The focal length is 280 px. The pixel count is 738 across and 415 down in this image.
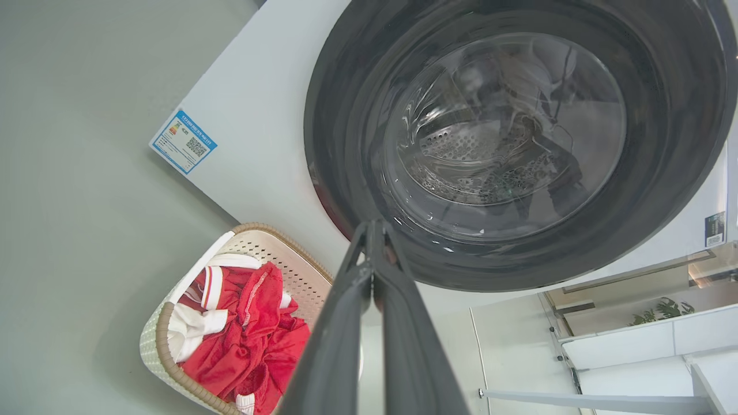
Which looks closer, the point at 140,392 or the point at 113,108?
the point at 140,392

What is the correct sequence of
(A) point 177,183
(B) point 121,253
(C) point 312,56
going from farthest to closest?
(A) point 177,183 → (B) point 121,253 → (C) point 312,56

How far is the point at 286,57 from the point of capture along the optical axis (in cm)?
33.8

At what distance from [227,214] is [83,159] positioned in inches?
9.45

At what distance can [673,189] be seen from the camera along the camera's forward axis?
315mm

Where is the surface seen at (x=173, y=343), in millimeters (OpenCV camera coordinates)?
(-254, 159, 353)

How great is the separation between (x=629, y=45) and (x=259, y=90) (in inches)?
16.26

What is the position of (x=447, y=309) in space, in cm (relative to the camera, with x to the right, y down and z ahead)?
(16.4, 18.9, 59.8)

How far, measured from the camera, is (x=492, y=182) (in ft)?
1.451

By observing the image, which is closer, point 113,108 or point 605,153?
point 605,153

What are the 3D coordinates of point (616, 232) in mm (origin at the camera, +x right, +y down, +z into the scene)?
(342, 17, 381)

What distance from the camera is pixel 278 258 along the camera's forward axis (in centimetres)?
47.7

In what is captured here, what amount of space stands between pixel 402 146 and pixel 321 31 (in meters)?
0.173

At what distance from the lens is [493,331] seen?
1.556 m

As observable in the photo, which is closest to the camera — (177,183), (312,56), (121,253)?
(312,56)

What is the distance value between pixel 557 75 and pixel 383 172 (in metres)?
0.237

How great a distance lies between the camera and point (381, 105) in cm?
34.8

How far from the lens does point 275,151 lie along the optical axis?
0.429 m

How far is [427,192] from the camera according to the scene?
45.1cm

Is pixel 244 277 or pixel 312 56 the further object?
pixel 244 277

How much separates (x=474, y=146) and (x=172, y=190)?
21.17 inches

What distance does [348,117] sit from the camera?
35.0 centimetres

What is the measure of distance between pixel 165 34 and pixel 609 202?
0.934 meters
